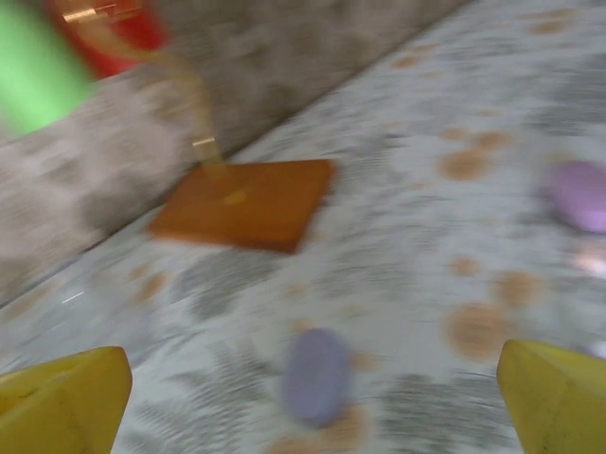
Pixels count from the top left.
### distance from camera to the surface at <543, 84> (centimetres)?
39.4 centimetres

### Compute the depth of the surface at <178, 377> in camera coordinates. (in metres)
0.295 metres

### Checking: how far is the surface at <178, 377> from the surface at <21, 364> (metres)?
0.204 metres

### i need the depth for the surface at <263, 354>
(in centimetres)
28.4 centimetres

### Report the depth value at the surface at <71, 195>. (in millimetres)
457 millimetres

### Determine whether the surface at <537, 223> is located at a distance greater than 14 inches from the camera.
nope

